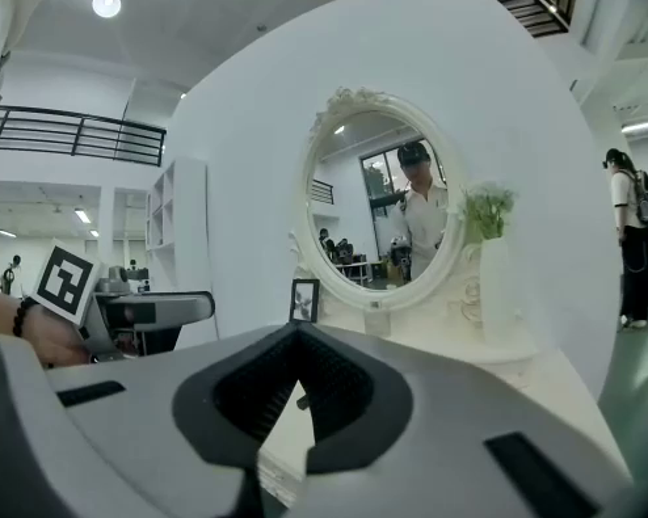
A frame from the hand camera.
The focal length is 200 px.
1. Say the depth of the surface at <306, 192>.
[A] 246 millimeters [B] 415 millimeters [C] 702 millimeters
[C]
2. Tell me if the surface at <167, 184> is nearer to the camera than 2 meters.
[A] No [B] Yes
[B]
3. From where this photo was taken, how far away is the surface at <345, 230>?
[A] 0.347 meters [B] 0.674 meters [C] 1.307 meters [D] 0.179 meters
[B]
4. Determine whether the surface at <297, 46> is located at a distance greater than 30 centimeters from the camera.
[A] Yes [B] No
[A]
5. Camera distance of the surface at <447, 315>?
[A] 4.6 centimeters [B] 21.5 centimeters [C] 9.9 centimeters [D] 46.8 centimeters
[D]
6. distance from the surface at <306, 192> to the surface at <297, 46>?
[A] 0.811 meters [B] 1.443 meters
[A]
